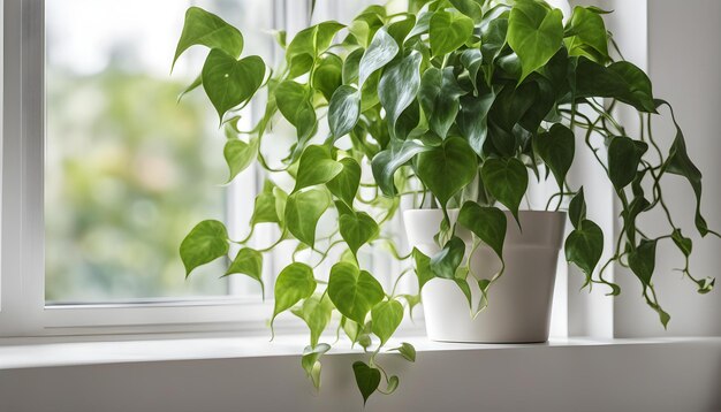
Depth reading at the white ceramic pot located at [503, 295] (m)? About 1.45 m.
Judging by depth only, is the spot at [143, 244] nearer to the viewer than the heart-shaped leaf located at [400, 86]? (yes/no) no
Please tell me the depth of the philodendron leaf located at [684, 169] as seen from the camera. In m, please. Depth: 1.38 m.
Estimate the camera's range to the spot at [696, 15]. In m, please. Looks like 1.60 m.
Is the camera more than 0.6 m away from the spot at [566, 90]? (yes/no) yes
Find the distance between the spot at [287, 291] and the camera. In m, please. I'd estimate 1.36 m.
What's the length of the vector from the white ceramic pot located at [503, 295] to the heart-shaped leaf located at [400, 86] (m)? Around 0.29 m, point to point.
